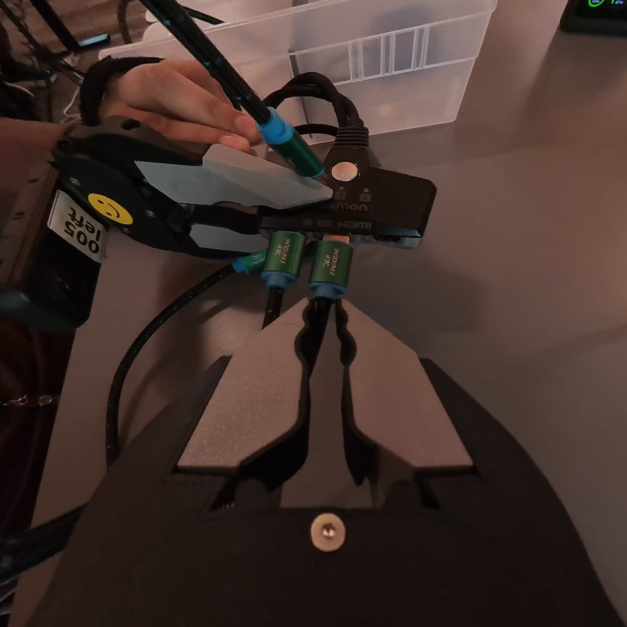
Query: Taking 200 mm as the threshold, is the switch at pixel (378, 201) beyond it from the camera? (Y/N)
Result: N
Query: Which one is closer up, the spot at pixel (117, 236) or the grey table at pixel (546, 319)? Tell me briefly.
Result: The grey table at pixel (546, 319) is nearer.
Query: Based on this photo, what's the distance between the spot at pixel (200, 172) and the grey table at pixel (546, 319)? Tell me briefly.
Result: I get 224 mm.
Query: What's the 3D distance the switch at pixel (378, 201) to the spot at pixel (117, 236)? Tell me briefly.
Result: Looks like 263 mm.
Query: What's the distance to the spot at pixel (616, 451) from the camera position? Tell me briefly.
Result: The spot at pixel (616, 451) sits about 150 mm away.
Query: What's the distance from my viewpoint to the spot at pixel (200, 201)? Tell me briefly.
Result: Approximately 172 mm.
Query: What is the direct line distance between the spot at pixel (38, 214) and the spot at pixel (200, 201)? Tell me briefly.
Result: About 90 mm apart.
